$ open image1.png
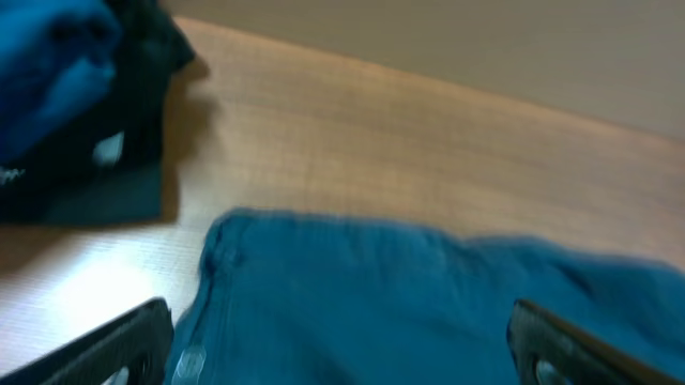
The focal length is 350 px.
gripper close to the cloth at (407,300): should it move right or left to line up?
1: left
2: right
2
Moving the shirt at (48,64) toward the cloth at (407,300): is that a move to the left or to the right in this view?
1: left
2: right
2
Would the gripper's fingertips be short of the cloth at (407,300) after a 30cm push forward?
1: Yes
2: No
2
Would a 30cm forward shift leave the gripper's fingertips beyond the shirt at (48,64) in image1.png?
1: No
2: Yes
2
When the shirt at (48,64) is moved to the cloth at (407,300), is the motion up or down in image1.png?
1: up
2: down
2
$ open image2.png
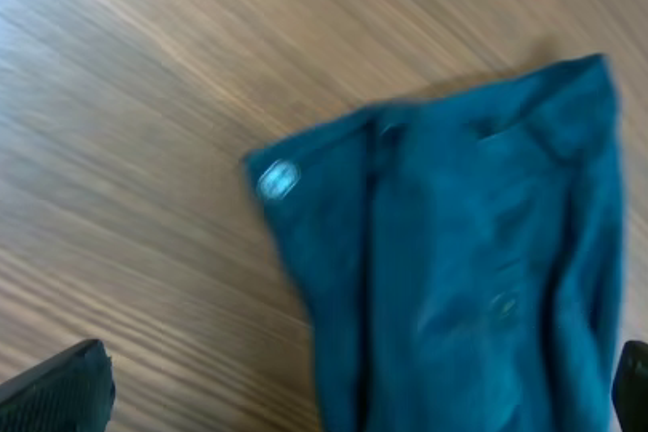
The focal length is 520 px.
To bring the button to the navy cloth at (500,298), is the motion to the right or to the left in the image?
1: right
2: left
1
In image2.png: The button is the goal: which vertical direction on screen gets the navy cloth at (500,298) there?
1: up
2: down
1
